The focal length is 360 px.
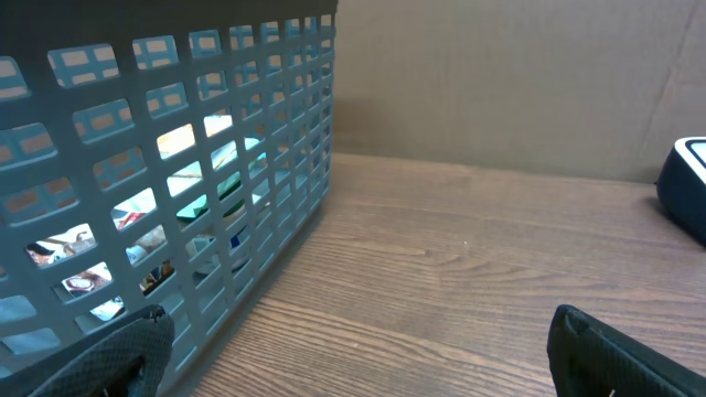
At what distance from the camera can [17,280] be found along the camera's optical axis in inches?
5.72

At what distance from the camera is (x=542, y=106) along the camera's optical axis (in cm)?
55.9

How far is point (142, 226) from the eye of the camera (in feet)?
0.635

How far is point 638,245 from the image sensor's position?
0.416 metres

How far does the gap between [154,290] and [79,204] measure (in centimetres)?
7.5

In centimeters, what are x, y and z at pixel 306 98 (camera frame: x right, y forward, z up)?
(-4.9, 36.2, 10.2)

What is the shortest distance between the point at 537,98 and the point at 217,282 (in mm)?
529

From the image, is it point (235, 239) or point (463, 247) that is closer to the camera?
point (235, 239)

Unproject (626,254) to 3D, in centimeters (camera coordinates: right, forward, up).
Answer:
(30.8, 40.3, -6.2)

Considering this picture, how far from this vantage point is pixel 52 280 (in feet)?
0.514

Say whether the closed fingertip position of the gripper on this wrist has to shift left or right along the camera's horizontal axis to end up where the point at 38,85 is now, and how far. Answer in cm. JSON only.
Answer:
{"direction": "left", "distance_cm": 12.0}

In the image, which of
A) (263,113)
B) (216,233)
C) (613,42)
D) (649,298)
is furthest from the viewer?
(613,42)

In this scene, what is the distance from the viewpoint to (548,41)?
51.6cm

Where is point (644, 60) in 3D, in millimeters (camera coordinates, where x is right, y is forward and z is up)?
(397, 485, 191)

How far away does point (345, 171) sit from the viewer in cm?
64.0

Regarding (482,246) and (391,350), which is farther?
(482,246)

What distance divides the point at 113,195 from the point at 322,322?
220 mm

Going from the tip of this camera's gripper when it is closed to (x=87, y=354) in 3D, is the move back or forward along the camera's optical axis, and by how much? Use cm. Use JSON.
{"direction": "back", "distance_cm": 2.9}

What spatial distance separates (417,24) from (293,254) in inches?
16.29

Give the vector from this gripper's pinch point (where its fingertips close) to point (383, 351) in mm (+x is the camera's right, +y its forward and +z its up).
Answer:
(25, 212, -97)

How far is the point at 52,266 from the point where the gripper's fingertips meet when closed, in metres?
0.145

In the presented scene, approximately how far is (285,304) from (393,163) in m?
0.378

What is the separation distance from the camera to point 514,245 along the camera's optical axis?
429 mm

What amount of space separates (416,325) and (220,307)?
0.567 ft

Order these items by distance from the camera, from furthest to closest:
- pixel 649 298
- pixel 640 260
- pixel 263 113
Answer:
pixel 640 260 > pixel 649 298 > pixel 263 113

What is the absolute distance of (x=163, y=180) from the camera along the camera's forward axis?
0.201m

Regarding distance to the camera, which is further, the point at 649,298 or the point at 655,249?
the point at 655,249
